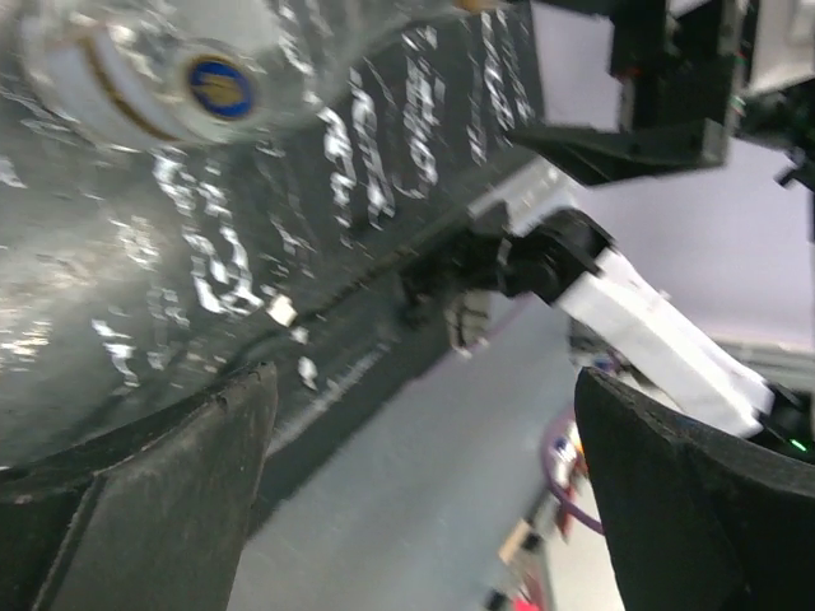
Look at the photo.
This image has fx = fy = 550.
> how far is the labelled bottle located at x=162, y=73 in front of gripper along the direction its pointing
0.118 m
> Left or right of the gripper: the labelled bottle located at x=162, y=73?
Left
